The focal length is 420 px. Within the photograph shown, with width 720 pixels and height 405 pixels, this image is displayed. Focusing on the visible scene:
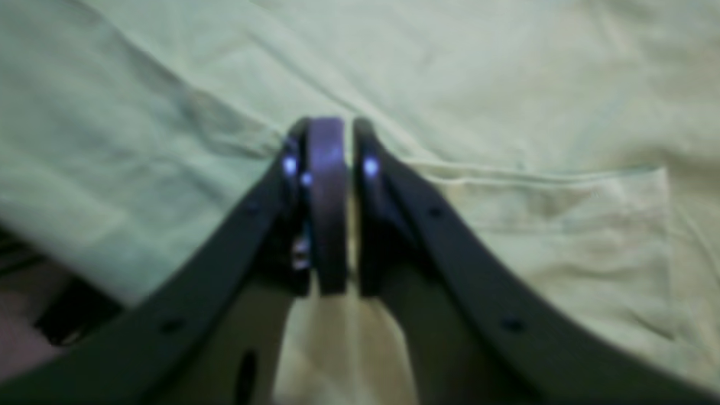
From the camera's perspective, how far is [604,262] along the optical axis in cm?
16.7

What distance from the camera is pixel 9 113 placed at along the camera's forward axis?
0.134 meters

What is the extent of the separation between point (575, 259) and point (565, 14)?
0.305 ft

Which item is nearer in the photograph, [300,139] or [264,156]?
[300,139]

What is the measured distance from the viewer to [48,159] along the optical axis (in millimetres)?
137

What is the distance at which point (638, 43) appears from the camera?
161 mm

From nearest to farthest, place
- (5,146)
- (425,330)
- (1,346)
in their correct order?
(425,330), (5,146), (1,346)

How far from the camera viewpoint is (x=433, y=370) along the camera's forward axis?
0.261 feet

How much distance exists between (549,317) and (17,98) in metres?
0.167

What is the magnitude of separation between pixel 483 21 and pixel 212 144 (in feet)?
0.353

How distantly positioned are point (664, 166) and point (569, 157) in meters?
0.040

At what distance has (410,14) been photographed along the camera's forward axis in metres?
0.147

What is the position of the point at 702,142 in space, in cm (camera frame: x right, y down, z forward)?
(13.6, -2.4, 16.9)

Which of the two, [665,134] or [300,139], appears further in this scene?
[665,134]

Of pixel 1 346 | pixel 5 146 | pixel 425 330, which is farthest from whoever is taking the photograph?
pixel 1 346

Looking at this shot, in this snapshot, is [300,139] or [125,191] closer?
[300,139]

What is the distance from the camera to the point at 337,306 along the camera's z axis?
0.508 feet

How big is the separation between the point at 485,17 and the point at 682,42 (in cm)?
8.2

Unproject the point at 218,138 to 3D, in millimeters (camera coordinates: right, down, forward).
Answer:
(-50, -23, 146)

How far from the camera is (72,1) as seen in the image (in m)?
0.131

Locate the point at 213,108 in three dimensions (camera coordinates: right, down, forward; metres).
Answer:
(-0.051, -0.033, 0.143)

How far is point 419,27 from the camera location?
14.8cm

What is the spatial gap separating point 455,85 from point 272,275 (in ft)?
0.338
